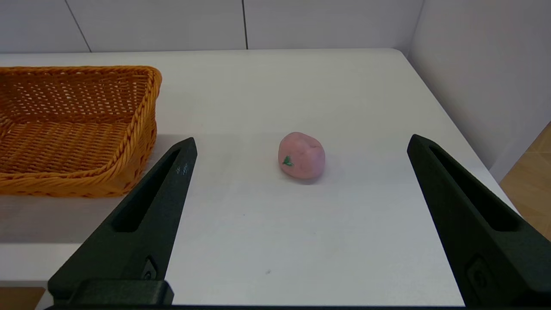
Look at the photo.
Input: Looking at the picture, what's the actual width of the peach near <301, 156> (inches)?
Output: approximately 2.2 inches
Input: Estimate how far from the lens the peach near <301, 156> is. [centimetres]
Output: approximately 31.6 centimetres
